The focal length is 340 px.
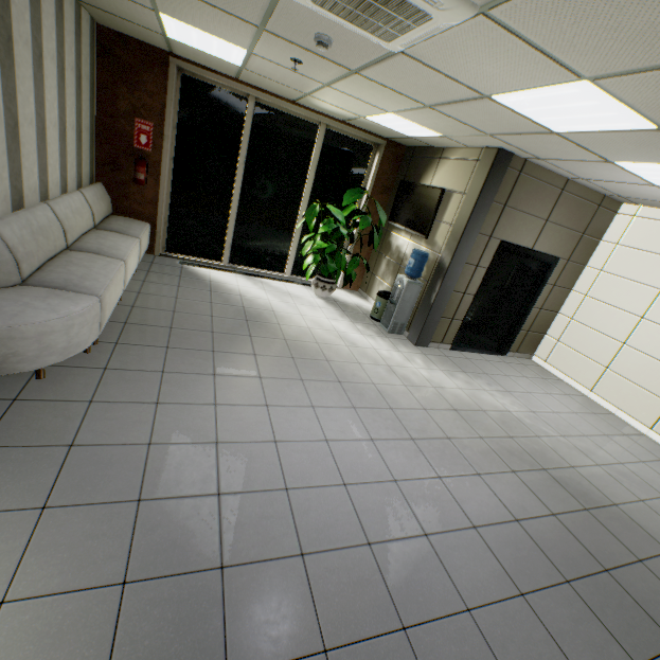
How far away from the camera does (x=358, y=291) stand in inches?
328

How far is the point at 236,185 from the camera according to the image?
21.6ft

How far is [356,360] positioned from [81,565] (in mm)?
3645

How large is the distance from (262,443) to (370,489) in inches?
39.4

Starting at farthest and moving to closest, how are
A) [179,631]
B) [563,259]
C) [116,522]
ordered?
1. [563,259]
2. [116,522]
3. [179,631]

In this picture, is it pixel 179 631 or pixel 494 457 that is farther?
pixel 494 457

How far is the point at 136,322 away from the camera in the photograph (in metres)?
4.17

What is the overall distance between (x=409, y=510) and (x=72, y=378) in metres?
3.13

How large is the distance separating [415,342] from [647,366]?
12.1ft

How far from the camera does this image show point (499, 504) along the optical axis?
3099 mm

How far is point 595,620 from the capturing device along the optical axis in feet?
7.71

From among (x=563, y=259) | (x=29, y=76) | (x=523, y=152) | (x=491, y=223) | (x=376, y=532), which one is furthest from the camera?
(x=563, y=259)

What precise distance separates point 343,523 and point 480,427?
249 cm

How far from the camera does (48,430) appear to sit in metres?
2.49

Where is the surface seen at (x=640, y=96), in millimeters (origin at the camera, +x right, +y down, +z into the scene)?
(2161, -1622, 2365)

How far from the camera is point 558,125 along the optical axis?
3.36 m

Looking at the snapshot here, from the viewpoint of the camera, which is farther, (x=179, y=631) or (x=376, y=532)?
(x=376, y=532)

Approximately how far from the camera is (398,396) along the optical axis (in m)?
4.34

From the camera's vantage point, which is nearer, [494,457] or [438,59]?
[438,59]

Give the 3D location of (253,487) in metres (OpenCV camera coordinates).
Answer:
(-0.57, 1.18, 2.54)

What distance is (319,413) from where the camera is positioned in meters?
3.56

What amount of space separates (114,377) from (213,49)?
4.31 m

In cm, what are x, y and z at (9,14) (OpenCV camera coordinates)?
(-272, -267, 287)
